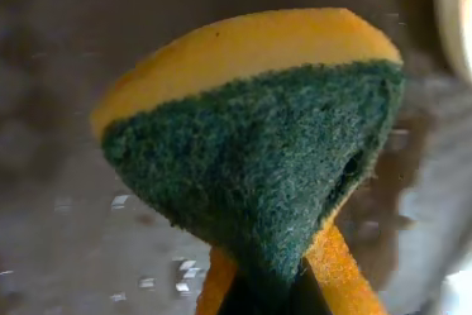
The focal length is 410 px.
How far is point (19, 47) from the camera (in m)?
0.119
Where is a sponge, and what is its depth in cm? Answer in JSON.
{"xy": [242, 123], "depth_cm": 6.9}
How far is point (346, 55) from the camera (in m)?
0.074
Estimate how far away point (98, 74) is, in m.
0.133
